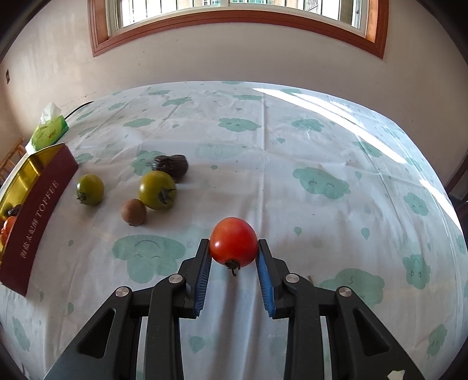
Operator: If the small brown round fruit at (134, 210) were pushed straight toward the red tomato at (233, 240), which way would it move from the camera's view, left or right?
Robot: right
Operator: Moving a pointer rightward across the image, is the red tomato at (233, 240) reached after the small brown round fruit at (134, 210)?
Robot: yes
